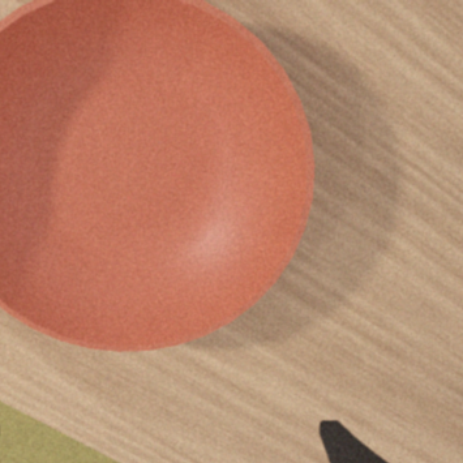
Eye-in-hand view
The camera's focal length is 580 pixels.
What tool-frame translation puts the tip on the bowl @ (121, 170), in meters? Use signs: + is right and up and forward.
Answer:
-0.02, +0.03, +0.14
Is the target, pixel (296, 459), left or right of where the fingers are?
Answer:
right
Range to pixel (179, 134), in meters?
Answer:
0.27
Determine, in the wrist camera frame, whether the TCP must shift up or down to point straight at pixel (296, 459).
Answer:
down
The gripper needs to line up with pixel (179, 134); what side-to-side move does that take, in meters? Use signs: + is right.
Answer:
+0.01
